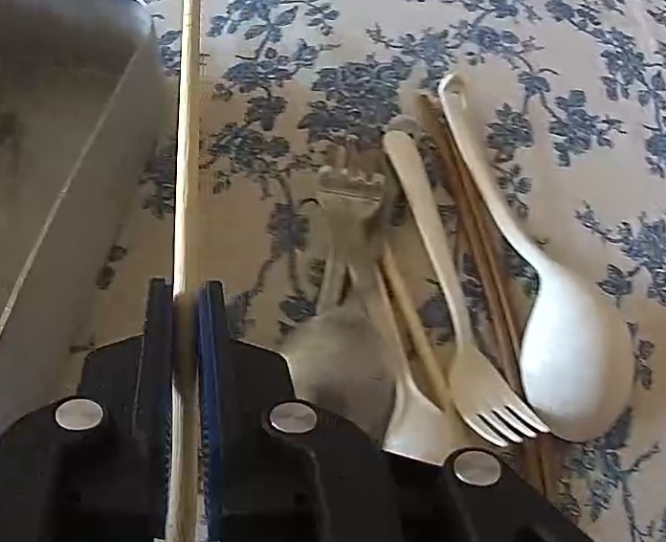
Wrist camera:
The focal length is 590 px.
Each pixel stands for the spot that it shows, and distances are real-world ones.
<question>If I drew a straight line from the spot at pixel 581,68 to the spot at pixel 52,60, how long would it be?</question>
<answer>Looks like 29.9 centimeters.</answer>
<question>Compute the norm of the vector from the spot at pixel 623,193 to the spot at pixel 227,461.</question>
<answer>About 25.0 centimeters, straight-line.</answer>
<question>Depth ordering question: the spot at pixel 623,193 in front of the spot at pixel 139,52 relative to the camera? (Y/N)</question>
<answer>N</answer>
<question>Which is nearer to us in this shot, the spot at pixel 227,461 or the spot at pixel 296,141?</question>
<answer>That's the spot at pixel 227,461.</answer>
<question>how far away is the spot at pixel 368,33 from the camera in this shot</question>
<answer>Around 30.8 centimeters.</answer>
